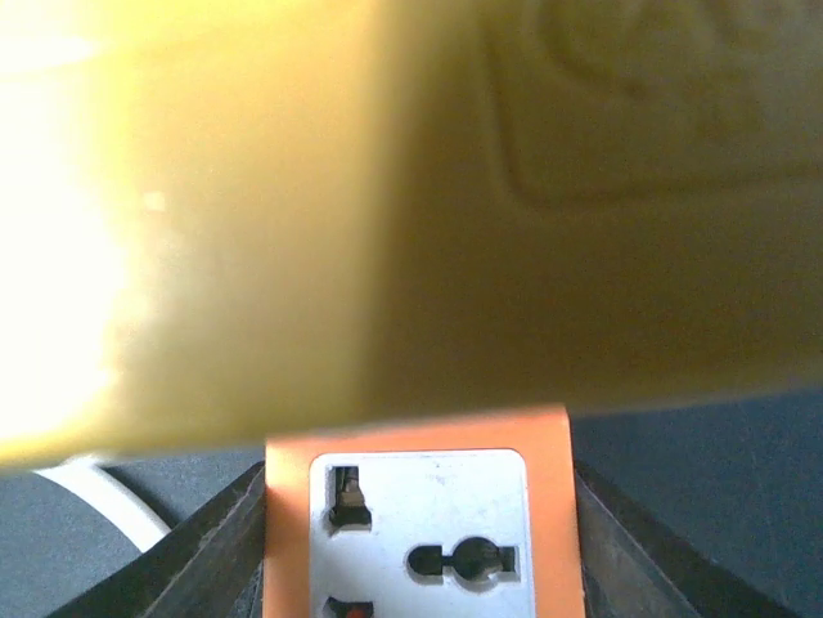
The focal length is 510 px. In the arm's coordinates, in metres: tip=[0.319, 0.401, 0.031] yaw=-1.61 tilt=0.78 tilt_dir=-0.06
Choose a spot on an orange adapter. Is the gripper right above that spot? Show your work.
Orange adapter: pixel (419, 515)
Where the gripper would land: (420, 485)
Error right in the picture ≈ -0.001 m
Error up in the picture ≈ -0.004 m
Picture right, in the arm's axes = (cos(yaw), sin(yaw)) = (cos(-1.61), sin(-1.61)) = (-0.039, -0.999)
Picture up, in the arm's axes = (-sin(yaw), cos(yaw)) = (0.999, -0.039)
Move = error right · picture right + error up · picture up = -0.001 · (-0.039, -0.999) + (-0.004) · (0.999, -0.039) = (-0.004, 0.001) m
New position = tip + move = (0.319, 0.401) + (-0.004, 0.001) = (0.315, 0.402) m
Distance to move = √((-0.004)² + 0.001²) = 0.004 m
Lined up (within 0.02 m)? 0.004 < 0.02, so yes
